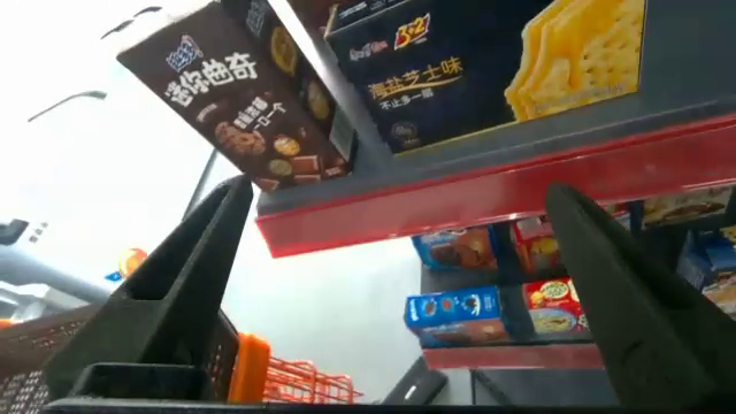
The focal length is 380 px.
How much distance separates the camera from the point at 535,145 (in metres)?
0.182

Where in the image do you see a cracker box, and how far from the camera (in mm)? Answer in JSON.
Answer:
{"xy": [495, 69], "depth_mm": 159}

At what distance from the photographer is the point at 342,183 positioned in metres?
0.221

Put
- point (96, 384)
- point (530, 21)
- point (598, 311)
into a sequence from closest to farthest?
point (96, 384) → point (598, 311) → point (530, 21)

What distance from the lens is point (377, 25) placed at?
5.79 inches

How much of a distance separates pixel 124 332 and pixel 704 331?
111mm

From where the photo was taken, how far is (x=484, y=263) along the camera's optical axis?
52.5 centimetres

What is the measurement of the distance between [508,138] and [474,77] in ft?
0.134

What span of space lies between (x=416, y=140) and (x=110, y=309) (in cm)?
15.4

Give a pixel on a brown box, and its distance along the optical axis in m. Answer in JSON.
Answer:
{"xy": [236, 97], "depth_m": 0.172}

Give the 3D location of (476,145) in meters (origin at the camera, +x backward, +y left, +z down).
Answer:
(-0.193, -0.055, -0.034)

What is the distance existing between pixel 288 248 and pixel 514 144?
15.1 centimetres

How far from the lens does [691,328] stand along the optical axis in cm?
7.2

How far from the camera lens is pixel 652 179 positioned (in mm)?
172

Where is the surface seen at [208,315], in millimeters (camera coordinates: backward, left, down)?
(-93, 40, 26)

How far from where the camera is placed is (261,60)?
0.157 metres

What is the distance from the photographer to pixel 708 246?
34.1 cm

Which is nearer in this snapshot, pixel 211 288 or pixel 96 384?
pixel 96 384
